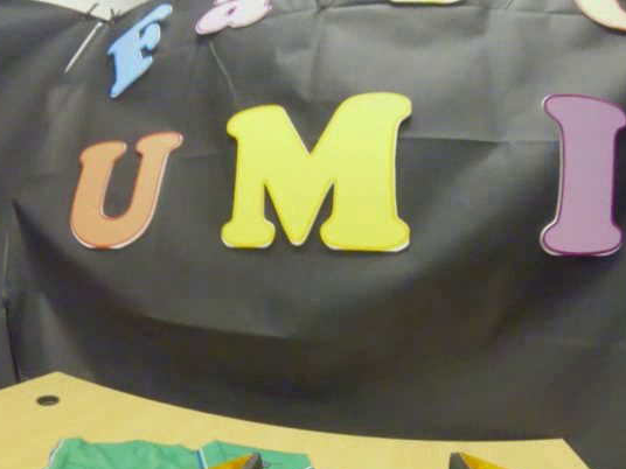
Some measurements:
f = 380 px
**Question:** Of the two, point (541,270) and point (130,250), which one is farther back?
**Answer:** point (130,250)

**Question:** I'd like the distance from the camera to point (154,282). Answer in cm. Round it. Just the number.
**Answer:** 71

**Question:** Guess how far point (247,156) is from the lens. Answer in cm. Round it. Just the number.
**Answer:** 69

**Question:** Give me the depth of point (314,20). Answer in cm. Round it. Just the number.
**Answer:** 71

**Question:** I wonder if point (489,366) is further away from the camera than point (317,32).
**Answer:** No

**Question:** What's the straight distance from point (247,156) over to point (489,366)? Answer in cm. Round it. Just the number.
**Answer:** 60

